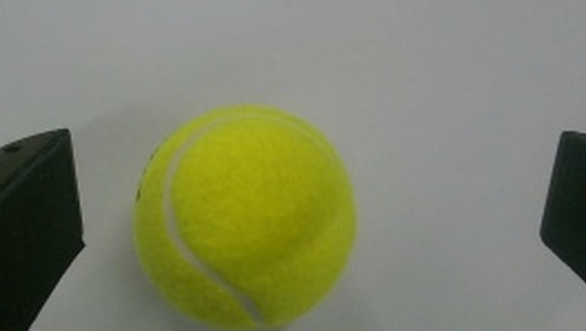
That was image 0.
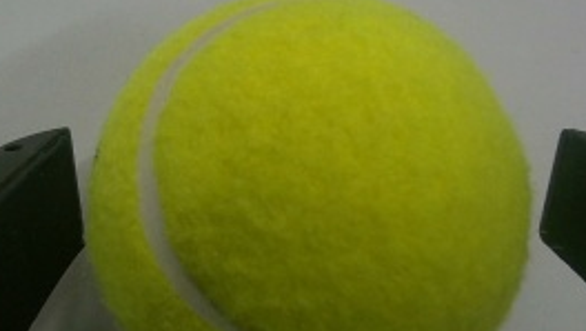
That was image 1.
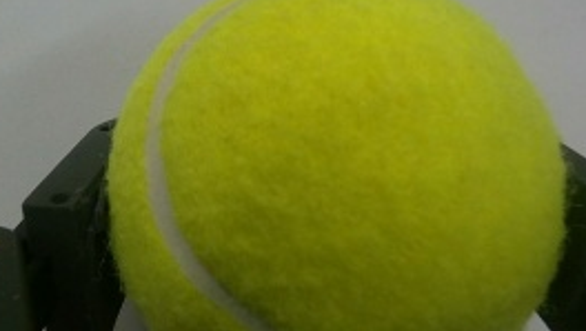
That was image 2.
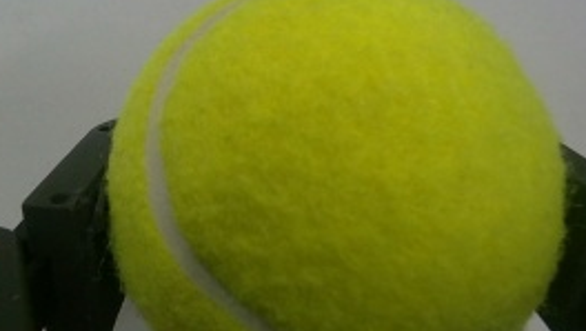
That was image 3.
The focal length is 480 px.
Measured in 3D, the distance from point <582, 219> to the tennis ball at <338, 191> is 6 cm.
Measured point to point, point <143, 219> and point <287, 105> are 2 cm apart.
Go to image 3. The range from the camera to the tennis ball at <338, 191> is 4 cm.
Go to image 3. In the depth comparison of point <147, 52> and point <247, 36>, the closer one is point <247, 36>.
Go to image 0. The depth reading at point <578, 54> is 27 cm.
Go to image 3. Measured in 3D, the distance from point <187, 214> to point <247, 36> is 2 cm.
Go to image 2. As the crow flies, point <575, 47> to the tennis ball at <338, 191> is 14 cm.
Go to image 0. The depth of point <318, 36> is 22 cm.
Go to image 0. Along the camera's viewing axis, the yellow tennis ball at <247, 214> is 12 cm out.
